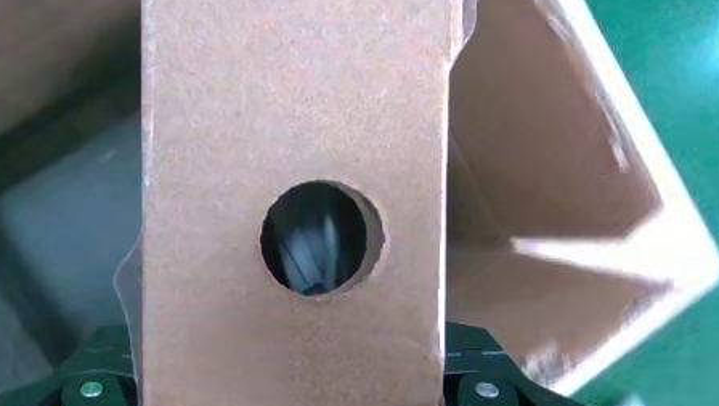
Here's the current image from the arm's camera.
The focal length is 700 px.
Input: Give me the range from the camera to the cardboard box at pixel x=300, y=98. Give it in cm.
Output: The cardboard box at pixel x=300, y=98 sits about 11.2 centimetres away.
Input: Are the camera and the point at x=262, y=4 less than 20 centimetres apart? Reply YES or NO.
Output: YES
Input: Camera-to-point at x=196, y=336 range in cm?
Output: The point at x=196, y=336 sits about 10.9 centimetres away.
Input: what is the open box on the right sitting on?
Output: a green surface
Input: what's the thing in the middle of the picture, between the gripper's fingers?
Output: a brown cardboard box with a round hole
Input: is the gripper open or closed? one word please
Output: open
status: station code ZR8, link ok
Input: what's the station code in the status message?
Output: the station code is ZR8.
